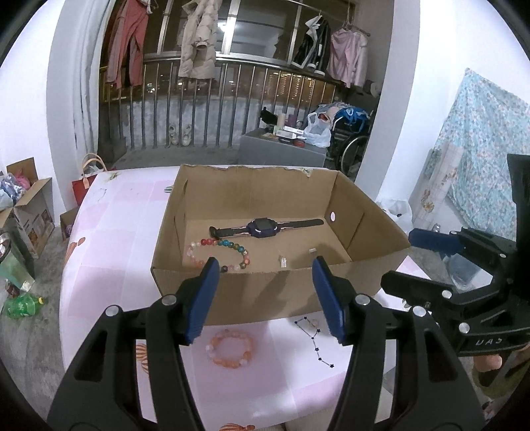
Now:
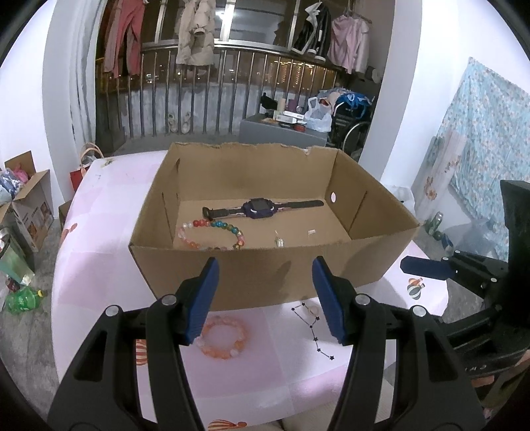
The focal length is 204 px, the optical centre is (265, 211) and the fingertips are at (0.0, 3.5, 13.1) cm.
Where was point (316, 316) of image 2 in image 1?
[317, 328]
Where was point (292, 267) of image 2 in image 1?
[295, 283]
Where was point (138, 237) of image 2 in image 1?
[158, 261]
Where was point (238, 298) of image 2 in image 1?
[246, 314]
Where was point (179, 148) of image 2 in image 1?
[187, 169]
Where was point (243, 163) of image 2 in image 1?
[247, 185]
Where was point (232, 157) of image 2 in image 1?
[238, 179]
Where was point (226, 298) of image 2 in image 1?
[233, 313]
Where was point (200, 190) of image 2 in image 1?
[207, 210]
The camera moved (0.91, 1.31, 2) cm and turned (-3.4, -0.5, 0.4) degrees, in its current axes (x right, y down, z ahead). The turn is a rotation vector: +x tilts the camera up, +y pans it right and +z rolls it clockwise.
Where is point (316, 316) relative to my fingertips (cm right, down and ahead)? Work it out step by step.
Match in image 1: (317, 328)
Lens distortion: too large to triangulate
Depth ≈ 21.3 cm
Right of the camera ≈ 6.0 cm
Down from the camera ≈ 12.5 cm
From the fingertips = (right, down, depth) − fingertips = (6.0, 12.5, 21.3) − (0.0, 3.5, 13.1) = (6.0, 9.0, 8.2) cm
If I closed now, would that point be between the fingertips? no
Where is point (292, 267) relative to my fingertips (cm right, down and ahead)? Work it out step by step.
Match in image 1: (295, 283)
Lens distortion: small
Without the rotation = (295, 283) rotated by (3.4, 0.5, -0.4) degrees = (297, 270)
Parallax in x = 297 − 292 = 5 px, too small to triangulate
Depth ≈ 16.6 cm
Right of the camera ≈ 2.3 cm
Down from the camera ≈ 4.7 cm
From the fingertips = (right, down, depth) − fingertips = (2.3, 4.7, 16.6) − (0.0, 3.5, 13.1) = (2.3, 1.2, 3.5) cm
If I closed now, would that point be between the fingertips? no
